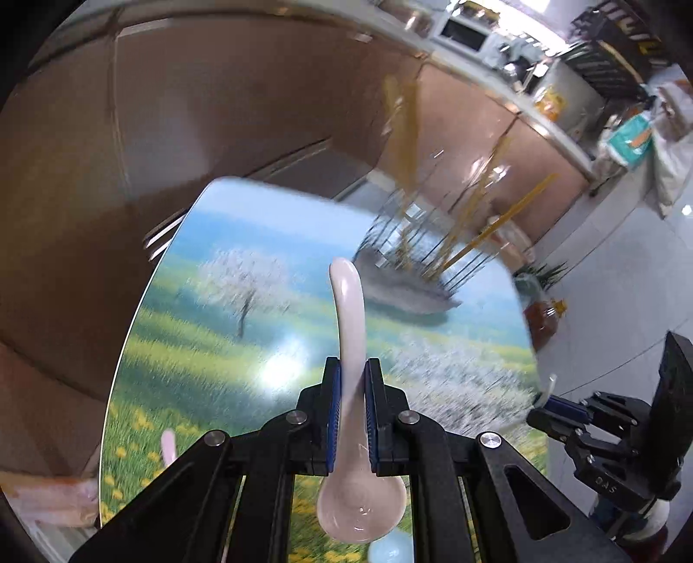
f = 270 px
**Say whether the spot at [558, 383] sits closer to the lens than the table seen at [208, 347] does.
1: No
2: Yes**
1

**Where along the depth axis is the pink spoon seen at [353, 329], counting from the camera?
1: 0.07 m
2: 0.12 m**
2

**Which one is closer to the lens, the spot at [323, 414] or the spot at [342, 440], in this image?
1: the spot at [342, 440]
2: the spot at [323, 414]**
2

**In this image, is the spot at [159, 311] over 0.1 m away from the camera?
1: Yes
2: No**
1

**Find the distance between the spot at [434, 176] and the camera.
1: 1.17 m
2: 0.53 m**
1

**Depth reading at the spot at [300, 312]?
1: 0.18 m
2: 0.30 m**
2

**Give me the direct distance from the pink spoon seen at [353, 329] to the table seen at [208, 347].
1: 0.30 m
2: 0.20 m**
2

